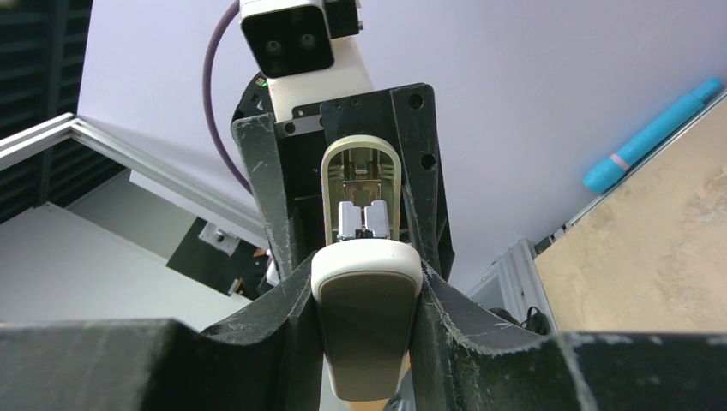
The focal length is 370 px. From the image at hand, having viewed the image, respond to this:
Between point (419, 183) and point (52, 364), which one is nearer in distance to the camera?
point (52, 364)

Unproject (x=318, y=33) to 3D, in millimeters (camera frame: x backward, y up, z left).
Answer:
(-190, 91, 27)

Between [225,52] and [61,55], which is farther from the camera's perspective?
[61,55]

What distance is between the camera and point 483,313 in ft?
0.27

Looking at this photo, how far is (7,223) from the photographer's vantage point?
8.816ft

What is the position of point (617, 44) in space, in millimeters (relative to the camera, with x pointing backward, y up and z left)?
(-567, 255, -381)

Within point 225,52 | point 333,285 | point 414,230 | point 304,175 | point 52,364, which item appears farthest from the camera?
point 225,52

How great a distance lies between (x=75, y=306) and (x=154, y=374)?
324.7 centimetres

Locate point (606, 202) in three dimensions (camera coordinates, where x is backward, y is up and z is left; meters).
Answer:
(-0.636, 0.014, -0.406)

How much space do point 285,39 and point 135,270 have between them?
3.27 m

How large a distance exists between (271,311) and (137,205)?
3843 mm

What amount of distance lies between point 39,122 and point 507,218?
2973mm

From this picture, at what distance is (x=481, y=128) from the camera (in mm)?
669

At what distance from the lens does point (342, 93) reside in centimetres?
21.2

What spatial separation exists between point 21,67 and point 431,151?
113.32 inches

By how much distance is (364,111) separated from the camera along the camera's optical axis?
0.20 meters

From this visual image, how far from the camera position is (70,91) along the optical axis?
245.5 centimetres

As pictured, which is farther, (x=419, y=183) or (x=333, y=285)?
(x=419, y=183)

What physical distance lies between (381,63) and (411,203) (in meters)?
0.51

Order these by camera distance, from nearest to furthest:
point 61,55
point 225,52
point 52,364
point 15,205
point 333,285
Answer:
point 52,364
point 333,285
point 225,52
point 61,55
point 15,205

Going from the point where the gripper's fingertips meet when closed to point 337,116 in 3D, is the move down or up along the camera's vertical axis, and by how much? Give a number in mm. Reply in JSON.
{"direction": "up", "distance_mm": 77}

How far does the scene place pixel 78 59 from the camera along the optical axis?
2378 millimetres

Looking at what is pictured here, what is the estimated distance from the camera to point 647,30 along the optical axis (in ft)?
1.81

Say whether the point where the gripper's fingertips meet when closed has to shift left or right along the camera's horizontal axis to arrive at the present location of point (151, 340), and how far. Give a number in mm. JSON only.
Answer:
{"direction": "left", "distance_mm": 17}

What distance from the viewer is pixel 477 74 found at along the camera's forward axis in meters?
0.62

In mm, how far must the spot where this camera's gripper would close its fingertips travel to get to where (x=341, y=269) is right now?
61

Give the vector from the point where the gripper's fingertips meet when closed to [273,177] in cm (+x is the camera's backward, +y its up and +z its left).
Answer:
(-4.1, 4.3, 4.7)
